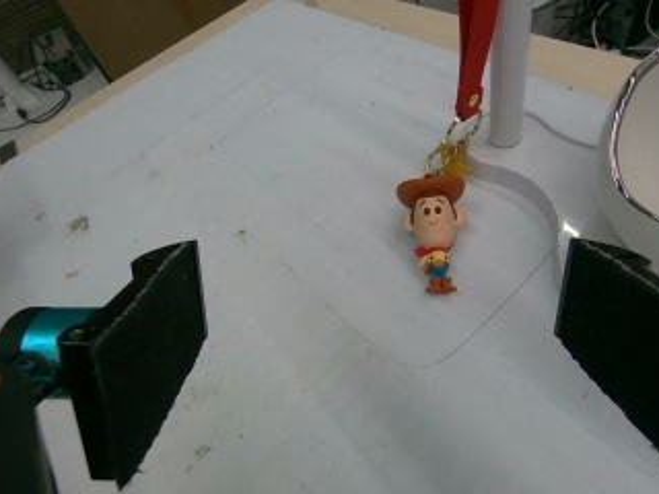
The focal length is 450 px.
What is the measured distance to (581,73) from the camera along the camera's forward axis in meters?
0.352

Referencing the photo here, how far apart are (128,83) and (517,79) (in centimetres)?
48.6

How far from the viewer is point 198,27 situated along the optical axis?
156.6 centimetres

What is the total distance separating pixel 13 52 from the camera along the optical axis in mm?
2043

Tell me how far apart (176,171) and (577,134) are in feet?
1.008

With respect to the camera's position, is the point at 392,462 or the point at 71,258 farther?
the point at 71,258

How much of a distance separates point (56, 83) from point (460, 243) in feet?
7.298

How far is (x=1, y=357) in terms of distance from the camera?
0.069m

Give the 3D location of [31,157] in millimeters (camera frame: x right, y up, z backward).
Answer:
(-313, 94, -470)

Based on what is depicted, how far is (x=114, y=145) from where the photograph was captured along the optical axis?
44.0 centimetres

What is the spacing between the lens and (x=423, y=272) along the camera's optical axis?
0.259 metres

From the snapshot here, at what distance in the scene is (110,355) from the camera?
0.065 m

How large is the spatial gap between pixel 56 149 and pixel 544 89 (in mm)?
465

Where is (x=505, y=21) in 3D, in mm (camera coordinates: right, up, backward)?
(91, 117, -230)

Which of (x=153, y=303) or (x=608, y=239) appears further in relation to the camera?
(x=608, y=239)

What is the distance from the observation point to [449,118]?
0.333 meters

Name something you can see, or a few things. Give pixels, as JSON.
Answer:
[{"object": "thin clear sheet", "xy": [505, 299]}]

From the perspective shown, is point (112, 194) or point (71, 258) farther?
point (112, 194)
